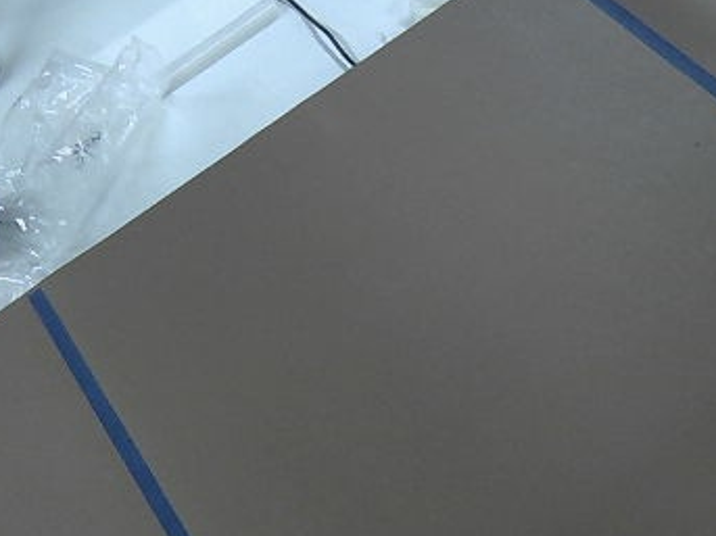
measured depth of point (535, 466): 49.0cm.
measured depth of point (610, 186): 56.3cm.
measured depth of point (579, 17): 63.1cm.
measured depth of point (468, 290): 55.0cm.
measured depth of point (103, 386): 57.5cm.
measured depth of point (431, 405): 52.1cm.
